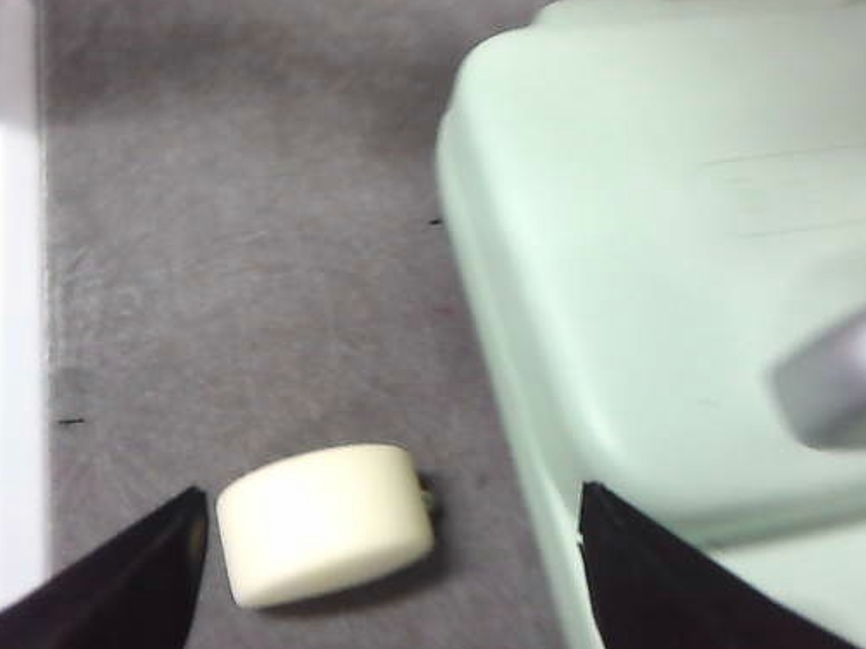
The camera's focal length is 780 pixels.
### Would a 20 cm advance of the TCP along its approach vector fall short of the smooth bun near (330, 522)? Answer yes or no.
No

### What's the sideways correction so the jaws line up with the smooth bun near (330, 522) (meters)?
Left by 0.019 m

